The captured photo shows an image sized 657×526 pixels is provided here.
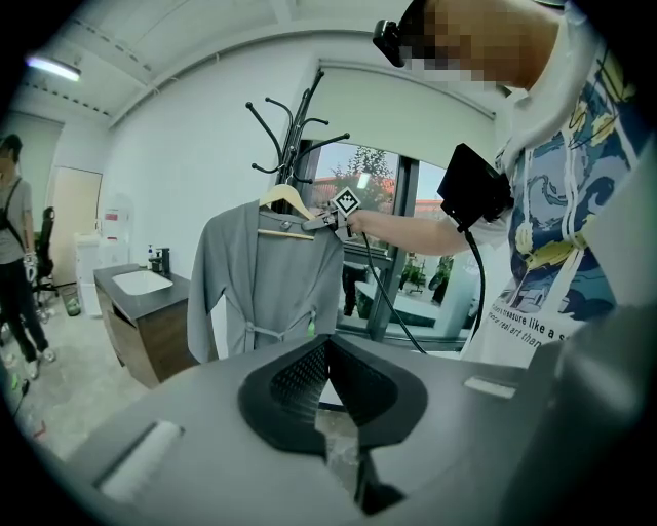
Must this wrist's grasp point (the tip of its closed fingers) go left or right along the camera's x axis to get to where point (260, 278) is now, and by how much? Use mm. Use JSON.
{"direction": "left", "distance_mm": 225}

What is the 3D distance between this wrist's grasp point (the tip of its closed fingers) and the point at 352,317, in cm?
104.5

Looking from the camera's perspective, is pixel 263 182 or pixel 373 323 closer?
pixel 263 182

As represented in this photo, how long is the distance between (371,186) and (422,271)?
706mm

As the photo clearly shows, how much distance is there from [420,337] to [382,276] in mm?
653

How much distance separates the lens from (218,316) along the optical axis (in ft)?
2.653

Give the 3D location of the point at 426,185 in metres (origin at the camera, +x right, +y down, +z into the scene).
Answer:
(0.653, -0.511, 0.874)

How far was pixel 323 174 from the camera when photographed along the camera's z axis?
95.1cm

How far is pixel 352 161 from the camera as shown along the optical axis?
3.009 feet

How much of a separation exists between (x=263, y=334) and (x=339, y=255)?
37.5 centimetres

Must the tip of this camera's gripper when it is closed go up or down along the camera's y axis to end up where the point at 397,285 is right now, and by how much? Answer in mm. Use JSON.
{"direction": "down", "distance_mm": 92}

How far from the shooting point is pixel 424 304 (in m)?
1.097

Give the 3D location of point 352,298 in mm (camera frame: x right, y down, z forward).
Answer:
(167, 256, 1057)

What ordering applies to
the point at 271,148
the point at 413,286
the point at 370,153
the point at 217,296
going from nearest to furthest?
the point at 217,296
the point at 271,148
the point at 370,153
the point at 413,286

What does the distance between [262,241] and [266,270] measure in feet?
0.298

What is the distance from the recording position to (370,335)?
1029 millimetres

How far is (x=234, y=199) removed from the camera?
2.397ft

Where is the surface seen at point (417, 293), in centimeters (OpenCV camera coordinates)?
(67.4, 24.0, 107.5)

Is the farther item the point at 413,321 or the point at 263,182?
the point at 413,321

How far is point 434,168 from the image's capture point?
0.846 meters

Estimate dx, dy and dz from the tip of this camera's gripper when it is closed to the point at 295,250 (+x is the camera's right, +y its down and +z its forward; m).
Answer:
(-0.114, -0.091, 0.374)

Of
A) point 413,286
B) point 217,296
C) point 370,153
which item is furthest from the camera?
point 413,286

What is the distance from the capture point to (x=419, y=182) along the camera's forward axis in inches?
34.32

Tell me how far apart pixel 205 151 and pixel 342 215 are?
3.425ft

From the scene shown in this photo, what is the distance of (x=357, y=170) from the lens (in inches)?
36.28

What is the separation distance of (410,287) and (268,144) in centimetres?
129.0

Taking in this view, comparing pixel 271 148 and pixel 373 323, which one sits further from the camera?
pixel 373 323
